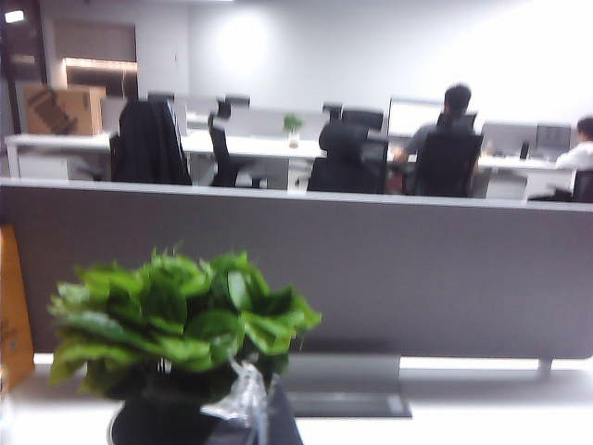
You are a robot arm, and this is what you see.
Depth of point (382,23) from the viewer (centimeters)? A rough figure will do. 442 cm.
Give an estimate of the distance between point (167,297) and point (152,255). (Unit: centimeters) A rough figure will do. 34 cm.
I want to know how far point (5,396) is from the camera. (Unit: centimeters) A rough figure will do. 62 cm.
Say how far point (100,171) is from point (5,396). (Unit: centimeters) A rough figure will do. 305 cm.
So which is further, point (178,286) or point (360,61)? Point (360,61).
